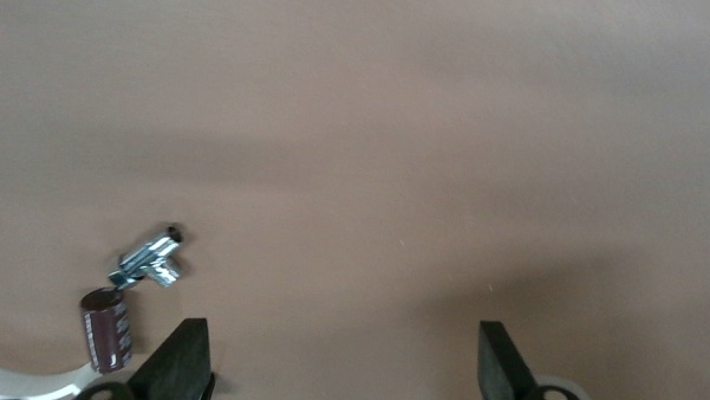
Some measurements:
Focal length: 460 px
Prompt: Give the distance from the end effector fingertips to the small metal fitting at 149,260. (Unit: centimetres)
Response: 23.0 cm

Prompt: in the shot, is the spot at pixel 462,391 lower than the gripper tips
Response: Yes

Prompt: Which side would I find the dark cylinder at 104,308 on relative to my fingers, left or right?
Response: Left

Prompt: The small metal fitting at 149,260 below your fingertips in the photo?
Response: No

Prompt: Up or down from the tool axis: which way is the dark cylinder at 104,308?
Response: Down

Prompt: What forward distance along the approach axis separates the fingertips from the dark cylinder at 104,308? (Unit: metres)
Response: 0.176 m

